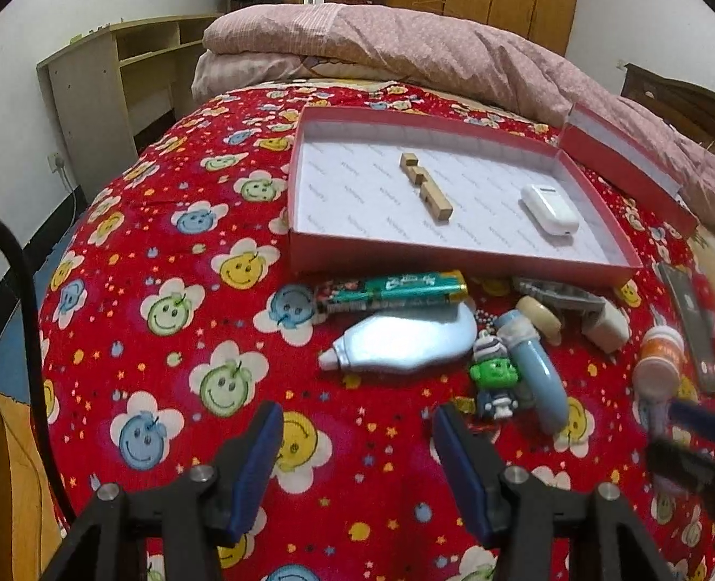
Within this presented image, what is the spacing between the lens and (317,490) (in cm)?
12.8

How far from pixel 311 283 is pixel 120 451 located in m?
0.141

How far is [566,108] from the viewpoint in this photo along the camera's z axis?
599mm

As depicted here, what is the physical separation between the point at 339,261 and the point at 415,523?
0.140 m

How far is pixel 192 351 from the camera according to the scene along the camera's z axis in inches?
6.21

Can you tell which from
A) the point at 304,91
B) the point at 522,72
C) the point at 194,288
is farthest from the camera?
the point at 522,72

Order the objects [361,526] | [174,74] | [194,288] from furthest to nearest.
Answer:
[174,74] > [194,288] > [361,526]

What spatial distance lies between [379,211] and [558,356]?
15.6 cm

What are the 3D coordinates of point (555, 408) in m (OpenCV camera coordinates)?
(0.100, 0.056, 0.137)

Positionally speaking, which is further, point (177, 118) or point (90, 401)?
point (177, 118)

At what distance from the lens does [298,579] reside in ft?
0.330

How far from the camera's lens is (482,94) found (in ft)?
2.130

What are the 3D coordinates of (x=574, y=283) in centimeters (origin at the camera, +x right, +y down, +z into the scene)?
(16.4, -0.9, 21.3)

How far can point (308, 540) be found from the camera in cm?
11.3

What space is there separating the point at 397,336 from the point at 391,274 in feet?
0.143

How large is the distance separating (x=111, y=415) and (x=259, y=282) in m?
0.114

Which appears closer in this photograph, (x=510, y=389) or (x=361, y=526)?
(x=361, y=526)

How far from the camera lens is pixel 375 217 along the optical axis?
226 millimetres

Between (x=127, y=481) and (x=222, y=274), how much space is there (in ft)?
0.421

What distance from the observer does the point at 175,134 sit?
1.156 feet

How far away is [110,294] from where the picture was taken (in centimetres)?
16.8

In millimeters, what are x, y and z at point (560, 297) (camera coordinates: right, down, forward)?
(130, 1, 185)
